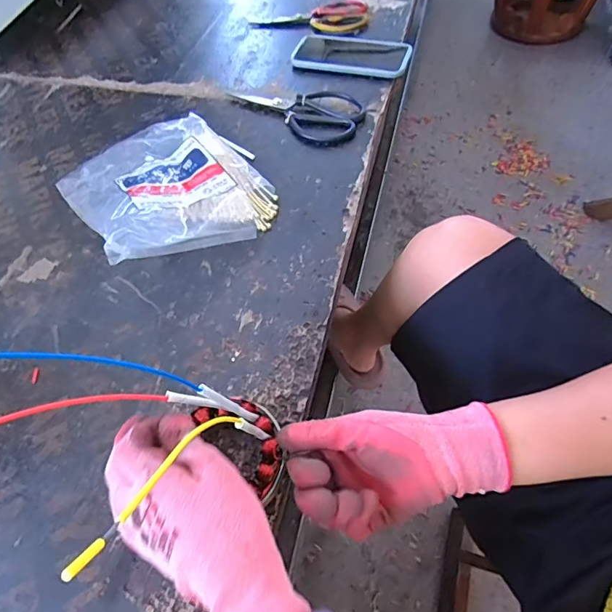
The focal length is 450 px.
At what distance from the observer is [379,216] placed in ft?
3.91

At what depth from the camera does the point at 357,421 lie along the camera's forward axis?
0.32 m

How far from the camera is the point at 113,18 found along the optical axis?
78.5 cm

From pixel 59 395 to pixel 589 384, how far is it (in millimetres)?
428

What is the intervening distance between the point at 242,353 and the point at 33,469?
19.7cm

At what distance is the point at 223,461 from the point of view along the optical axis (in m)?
0.29

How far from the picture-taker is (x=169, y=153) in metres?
0.55

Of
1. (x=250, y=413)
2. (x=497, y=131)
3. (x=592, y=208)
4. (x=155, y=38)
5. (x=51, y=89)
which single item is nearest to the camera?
(x=250, y=413)

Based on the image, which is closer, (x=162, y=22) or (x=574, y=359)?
(x=574, y=359)

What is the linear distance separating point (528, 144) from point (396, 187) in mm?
402

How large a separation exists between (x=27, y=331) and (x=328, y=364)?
1.682 feet

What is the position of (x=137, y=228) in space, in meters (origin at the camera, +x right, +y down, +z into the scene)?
(-0.162, -0.075, 0.418)

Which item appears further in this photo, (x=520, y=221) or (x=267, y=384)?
(x=520, y=221)

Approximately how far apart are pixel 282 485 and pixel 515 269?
270 millimetres

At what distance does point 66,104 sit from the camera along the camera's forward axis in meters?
0.64

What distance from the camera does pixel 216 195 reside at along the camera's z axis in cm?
49.6

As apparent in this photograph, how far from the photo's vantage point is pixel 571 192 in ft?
3.93

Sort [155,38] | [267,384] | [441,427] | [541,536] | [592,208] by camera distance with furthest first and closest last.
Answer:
[592,208]
[155,38]
[541,536]
[267,384]
[441,427]

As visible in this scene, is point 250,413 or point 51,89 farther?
point 51,89

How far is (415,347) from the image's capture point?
52.8 centimetres

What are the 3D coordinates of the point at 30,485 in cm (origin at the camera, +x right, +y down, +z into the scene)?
(-22.4, 14.5, 35.9)

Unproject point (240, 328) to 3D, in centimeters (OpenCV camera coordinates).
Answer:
(-6.4, 2.0, 42.9)

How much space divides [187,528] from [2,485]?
214 mm
